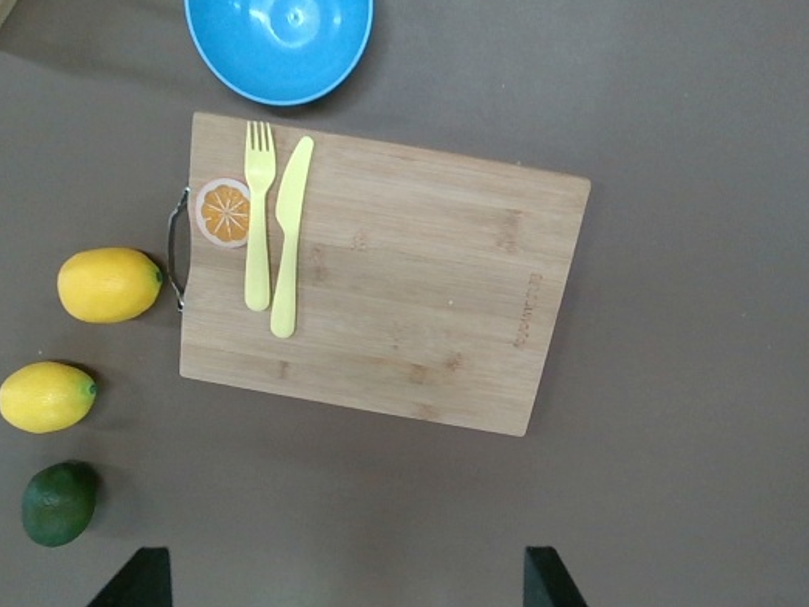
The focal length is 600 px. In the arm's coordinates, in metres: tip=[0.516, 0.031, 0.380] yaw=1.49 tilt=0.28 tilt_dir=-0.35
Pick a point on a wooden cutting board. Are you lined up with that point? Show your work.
Wooden cutting board: at (435, 256)
Spot straight below the gripper: (405, 254)
Error right in the image ≈ 0.025 m
Error up in the image ≈ -0.001 m
Image right, in the arm's axes = (cos(yaw), sin(yaw)) = (cos(1.49), sin(1.49)) = (0.081, 0.997)
Image up, in the arm's axes = (-sin(yaw), cos(yaw)) = (-0.997, 0.081)
Move = error right × image right + error up × image up = 0.025 × (0.081, 0.997) + (-0.001) × (-0.997, 0.081) = (0.003, 0.025) m
Target = tip + move = (0.516, 0.031) + (0.003, 0.025) = (0.519, 0.056) m
Length of the move = √(0.003² + 0.025²) = 0.025 m
Lined up (within 0.02 m)? 0.025 ≥ 0.02, so no
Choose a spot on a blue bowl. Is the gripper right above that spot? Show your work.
Blue bowl: at (280, 24)
Spot straight below the gripper: (405, 254)
Error right in the image ≈ -0.095 m
Error up in the image ≈ 0.182 m
Image right, in the arm's axes = (cos(yaw), sin(yaw)) = (cos(1.49), sin(1.49)) = (0.081, 0.997)
Image up, in the arm's axes = (-sin(yaw), cos(yaw)) = (-0.997, 0.081)
Move = error right × image right + error up × image up = -0.095 × (0.081, 0.997) + 0.182 × (-0.997, 0.081) = (-0.189, -0.080) m
Target = tip + move = (0.516, 0.031) + (-0.189, -0.080) = (0.327, -0.049) m
Length of the move = √((-0.189)² + (-0.080)²) = 0.205 m
Lined up (within 0.02 m)? 0.205 ≥ 0.02, so no
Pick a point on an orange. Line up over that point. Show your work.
Orange: at (221, 198)
Spot straight below the gripper: (405, 254)
Error right in the image ≈ -0.154 m
Error up in the image ≈ 0.050 m
Image right, in the arm's axes = (cos(yaw), sin(yaw)) = (cos(1.49), sin(1.49)) = (0.081, 0.997)
Image up, in the arm's axes = (-sin(yaw), cos(yaw)) = (-0.997, 0.081)
Move = error right × image right + error up × image up = -0.154 × (0.081, 0.997) + 0.050 × (-0.997, 0.081) = (-0.062, -0.149) m
Target = tip + move = (0.516, 0.031) + (-0.062, -0.149) = (0.454, -0.118) m
Length of the move = √((-0.062)² + (-0.149)²) = 0.161 m
Lined up before moving (within 0.02 m)? 0.161 ≥ 0.02, so no
